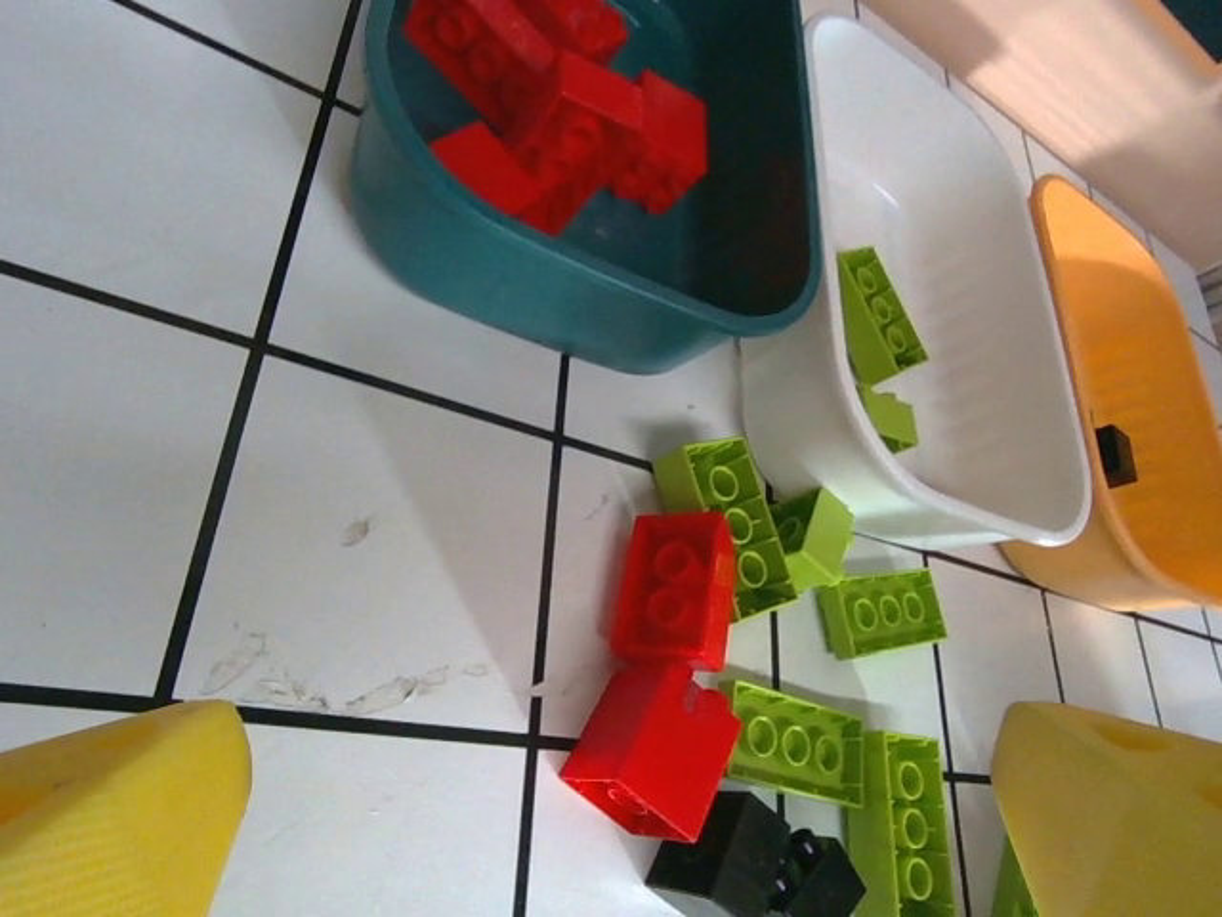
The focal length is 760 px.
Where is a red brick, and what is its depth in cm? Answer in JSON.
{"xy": [673, 589], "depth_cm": 24.1}
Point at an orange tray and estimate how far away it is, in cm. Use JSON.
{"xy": [1125, 325], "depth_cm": 49.6}
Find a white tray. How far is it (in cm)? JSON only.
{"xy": [953, 230], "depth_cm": 41.8}
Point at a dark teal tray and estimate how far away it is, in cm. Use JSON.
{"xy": [573, 306], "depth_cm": 23.1}
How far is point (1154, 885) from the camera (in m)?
0.07
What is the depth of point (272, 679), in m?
0.19
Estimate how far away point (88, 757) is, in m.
0.07
